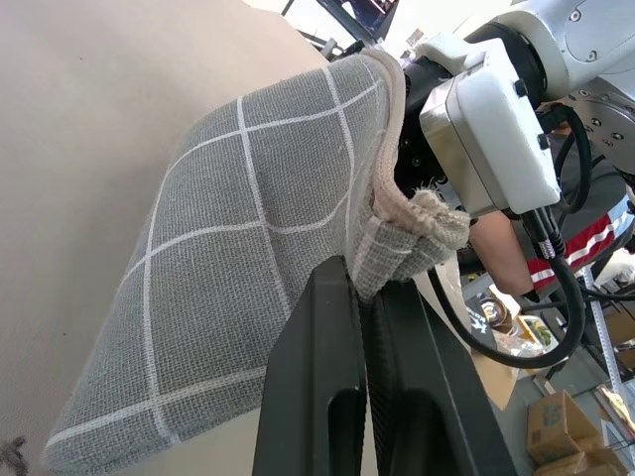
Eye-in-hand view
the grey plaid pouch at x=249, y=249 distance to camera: 12 centimetres.
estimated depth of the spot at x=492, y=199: 13 centimetres.
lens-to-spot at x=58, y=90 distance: 19 centimetres.
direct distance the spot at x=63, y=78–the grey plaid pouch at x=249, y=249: 16 centimetres.
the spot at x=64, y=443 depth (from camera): 9 centimetres.
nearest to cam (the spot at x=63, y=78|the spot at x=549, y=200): The spot at x=549, y=200.
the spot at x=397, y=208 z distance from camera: 7 centimetres.
